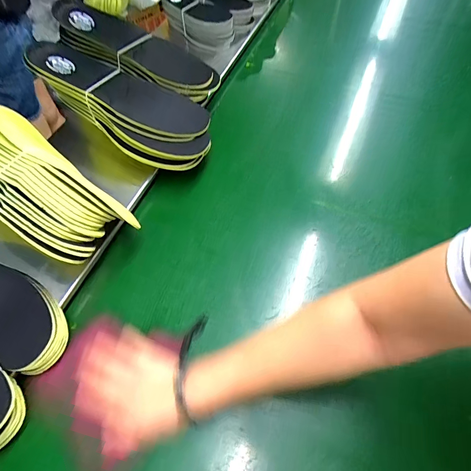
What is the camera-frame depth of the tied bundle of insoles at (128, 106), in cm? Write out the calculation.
Edge pixels: (27, 65), (211, 145)
Physical span across the view ≈ 34.2 cm
Span in pixels = sqrt((211 - 27)^2 + (145 - 65)^2) = 201 px
Focal length ≈ 330 px
Distance = focal length * physical span / span in pixels = 330 * 34.2 / 201 = 56.1 cm
